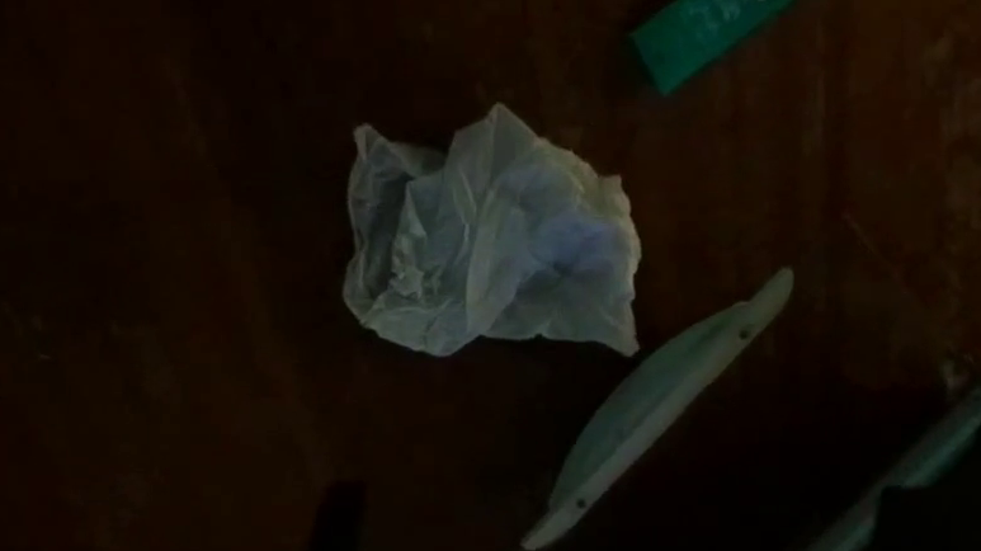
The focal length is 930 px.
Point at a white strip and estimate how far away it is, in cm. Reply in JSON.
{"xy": [650, 395], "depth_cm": 48.1}
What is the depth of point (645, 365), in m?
0.496
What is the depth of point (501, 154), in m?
0.422
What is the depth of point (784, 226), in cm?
49.2
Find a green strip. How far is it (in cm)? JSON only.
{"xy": [726, 20], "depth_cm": 42.4}
